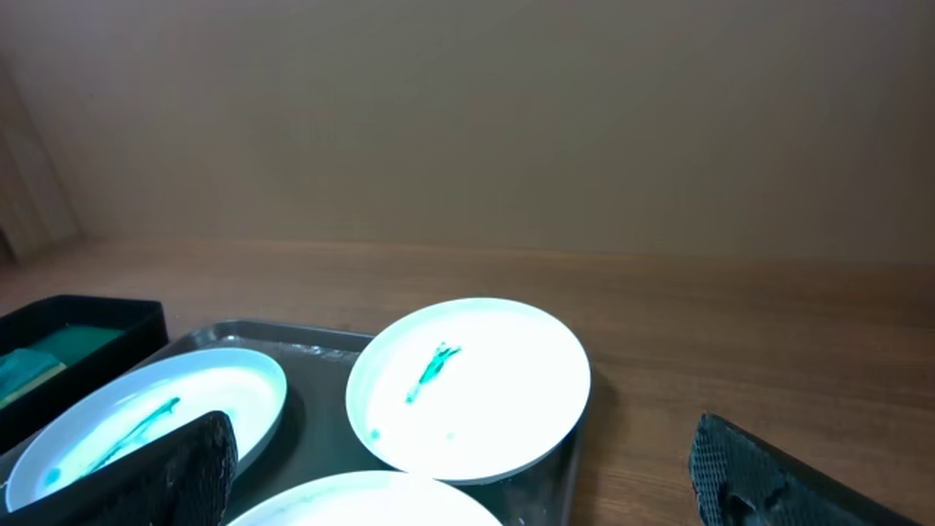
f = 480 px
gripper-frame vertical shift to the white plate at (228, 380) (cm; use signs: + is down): 20.1
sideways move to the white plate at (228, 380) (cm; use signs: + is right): -21.2
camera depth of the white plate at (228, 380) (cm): 42.2
